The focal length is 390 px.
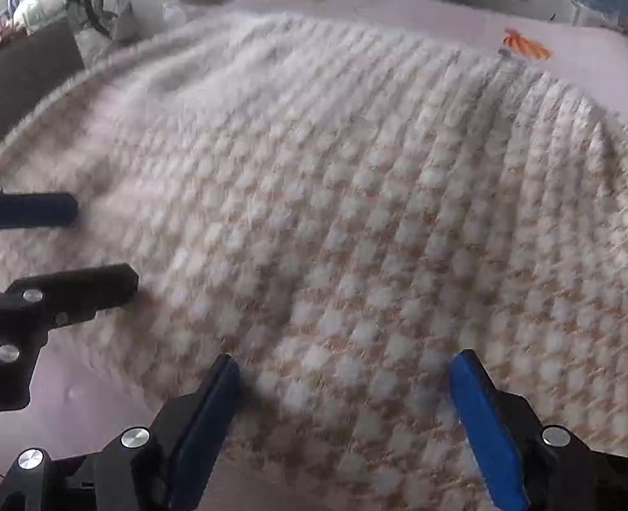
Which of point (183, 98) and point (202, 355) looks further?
point (183, 98)

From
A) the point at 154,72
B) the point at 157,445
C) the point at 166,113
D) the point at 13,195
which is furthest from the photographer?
the point at 154,72

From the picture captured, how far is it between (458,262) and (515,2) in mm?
1744

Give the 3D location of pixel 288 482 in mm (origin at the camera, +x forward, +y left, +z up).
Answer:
(111, 9, -72)

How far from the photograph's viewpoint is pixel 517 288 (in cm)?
13.1

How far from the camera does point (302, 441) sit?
0.374ft

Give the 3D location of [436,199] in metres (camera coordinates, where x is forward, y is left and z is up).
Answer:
(0.142, -0.046, 0.021)

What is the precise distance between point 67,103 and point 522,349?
1.031 feet

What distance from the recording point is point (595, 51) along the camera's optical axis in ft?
1.141

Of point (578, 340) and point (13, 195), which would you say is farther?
point (13, 195)

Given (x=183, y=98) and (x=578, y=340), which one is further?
(x=183, y=98)

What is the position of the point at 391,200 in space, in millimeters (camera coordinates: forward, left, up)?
(142, -29, 20)

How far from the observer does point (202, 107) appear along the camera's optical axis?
19.1cm

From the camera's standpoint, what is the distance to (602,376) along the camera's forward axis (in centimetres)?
11.3

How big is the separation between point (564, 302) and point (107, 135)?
0.249 meters

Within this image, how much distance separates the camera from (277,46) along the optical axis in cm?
23.5

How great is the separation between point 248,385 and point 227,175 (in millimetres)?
86

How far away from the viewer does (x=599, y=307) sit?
0.125 m

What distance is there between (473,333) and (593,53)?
45.9 centimetres

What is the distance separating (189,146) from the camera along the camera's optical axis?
7.02 inches

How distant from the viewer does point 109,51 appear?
1.417 meters

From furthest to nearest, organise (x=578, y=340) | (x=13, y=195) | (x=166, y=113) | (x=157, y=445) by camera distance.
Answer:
1. (x=166, y=113)
2. (x=13, y=195)
3. (x=578, y=340)
4. (x=157, y=445)
